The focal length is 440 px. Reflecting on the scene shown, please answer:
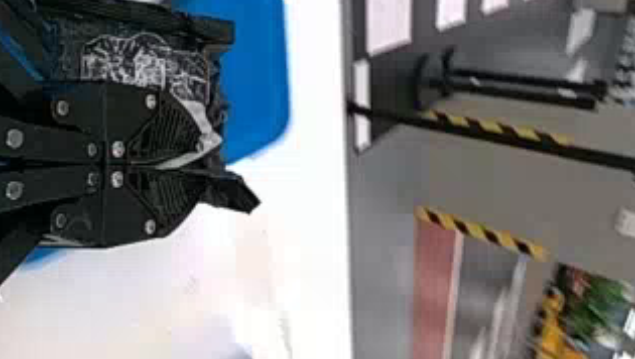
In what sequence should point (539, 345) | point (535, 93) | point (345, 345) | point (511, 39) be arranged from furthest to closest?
1. point (539, 345)
2. point (511, 39)
3. point (535, 93)
4. point (345, 345)

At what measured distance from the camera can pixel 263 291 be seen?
54.1 centimetres

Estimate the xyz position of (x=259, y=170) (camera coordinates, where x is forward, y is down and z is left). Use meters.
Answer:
(0.477, -0.010, 0.062)

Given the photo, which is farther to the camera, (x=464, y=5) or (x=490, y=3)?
(x=490, y=3)

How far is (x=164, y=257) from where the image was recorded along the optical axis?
0.411 m

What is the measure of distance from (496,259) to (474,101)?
3.168 m

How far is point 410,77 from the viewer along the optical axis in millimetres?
2325

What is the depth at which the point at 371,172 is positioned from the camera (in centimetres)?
226.6

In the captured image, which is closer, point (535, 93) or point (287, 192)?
point (287, 192)

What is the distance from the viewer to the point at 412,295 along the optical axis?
3269 millimetres

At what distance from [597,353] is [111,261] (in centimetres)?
1146.9

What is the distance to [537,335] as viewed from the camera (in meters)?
8.880

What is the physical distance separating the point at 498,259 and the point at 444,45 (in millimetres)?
3538

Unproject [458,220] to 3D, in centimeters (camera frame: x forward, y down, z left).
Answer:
(266.9, 25.5, -87.7)

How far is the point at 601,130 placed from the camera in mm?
2194

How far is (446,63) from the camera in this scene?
8.659 ft

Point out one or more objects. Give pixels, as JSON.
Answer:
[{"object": "crumpled black packet", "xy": [138, 61]}]

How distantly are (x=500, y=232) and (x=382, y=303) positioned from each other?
0.892 metres
